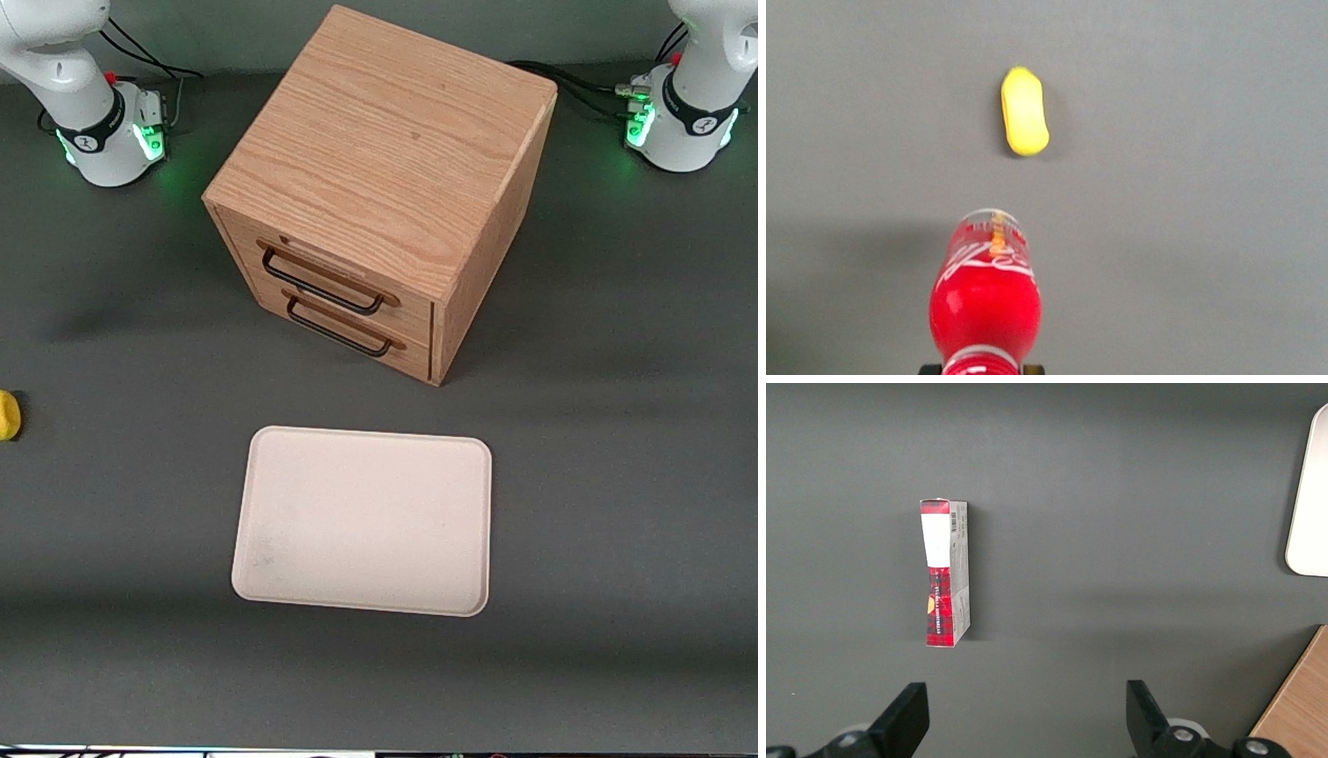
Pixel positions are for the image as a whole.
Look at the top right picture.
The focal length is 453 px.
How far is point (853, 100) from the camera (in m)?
0.461
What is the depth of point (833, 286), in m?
0.522
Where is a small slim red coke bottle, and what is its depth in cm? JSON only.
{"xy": [984, 306], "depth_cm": 17.6}
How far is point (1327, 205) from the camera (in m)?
0.531
